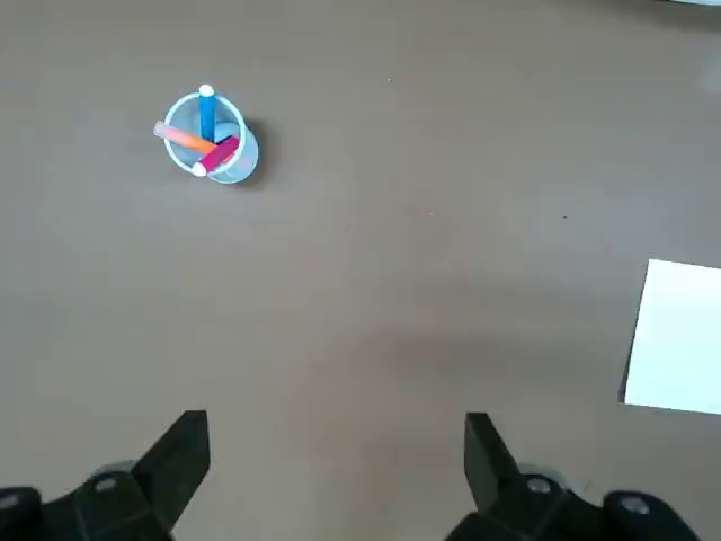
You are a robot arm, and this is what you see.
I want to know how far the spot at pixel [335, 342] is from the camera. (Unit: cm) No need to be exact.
about 61 cm
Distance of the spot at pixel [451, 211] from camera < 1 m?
yep
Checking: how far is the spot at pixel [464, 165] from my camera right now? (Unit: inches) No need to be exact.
about 23 in
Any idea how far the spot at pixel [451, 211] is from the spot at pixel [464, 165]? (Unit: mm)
about 65 mm
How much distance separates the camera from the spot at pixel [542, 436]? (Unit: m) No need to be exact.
about 0.64 m
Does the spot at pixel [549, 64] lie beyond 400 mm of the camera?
yep
